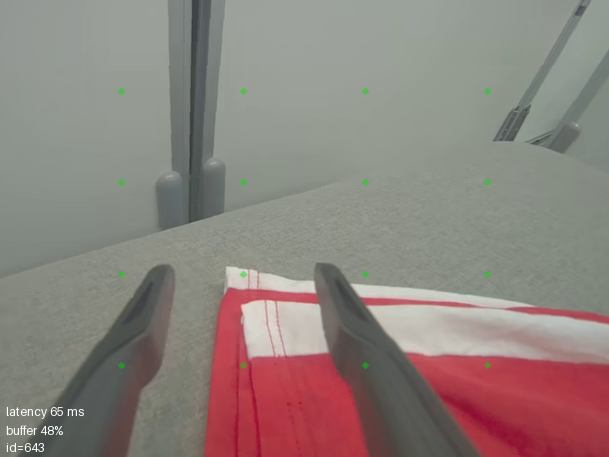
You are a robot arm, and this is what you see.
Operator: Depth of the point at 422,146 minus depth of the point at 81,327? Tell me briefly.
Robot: By about 747 mm.
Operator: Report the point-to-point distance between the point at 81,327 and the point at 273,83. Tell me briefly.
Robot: 449 mm or so.
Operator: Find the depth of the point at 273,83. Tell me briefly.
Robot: Maybe 512 mm.
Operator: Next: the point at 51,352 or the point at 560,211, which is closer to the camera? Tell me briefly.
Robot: It's the point at 51,352.
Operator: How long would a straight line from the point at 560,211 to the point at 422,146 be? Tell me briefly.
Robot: Straight line: 577 mm.
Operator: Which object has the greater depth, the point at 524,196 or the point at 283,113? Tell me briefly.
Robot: The point at 283,113 is further away.
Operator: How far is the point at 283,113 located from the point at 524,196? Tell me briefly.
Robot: 343 mm
